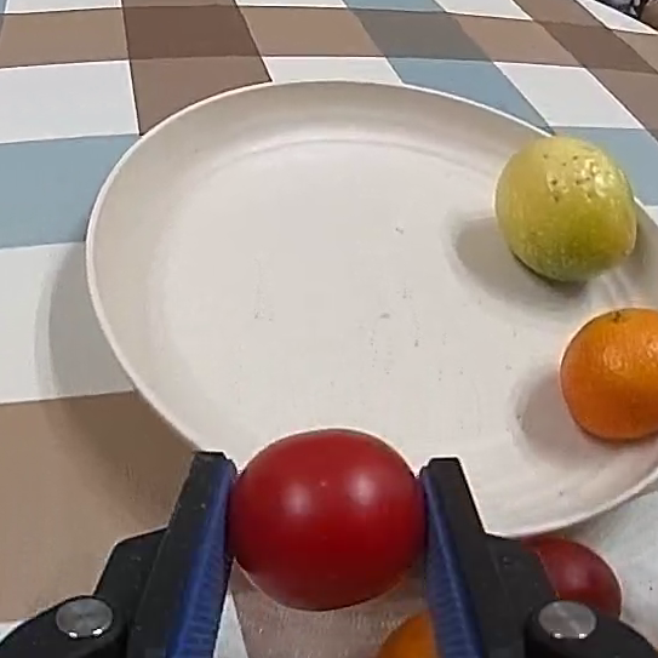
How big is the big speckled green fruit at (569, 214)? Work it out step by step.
True size: about 5.0 cm
Edge pixels: (532, 141), (598, 272)
Size in pixels = sqrt((598 - 532)^2 + (272 - 141)^2) = 147 px
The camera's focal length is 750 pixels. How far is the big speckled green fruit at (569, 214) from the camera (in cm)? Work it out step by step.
Distance from the camera = focal length * true size / size in pixels = 750 * 5.0 / 147 = 25.5 cm
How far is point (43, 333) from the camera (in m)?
0.218
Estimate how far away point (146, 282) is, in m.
0.225
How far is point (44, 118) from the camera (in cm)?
30.0
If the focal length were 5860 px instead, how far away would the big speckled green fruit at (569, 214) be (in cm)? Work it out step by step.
Distance from the camera = focal length * true size / size in pixels = 5860 * 5.0 / 147 = 199.3 cm
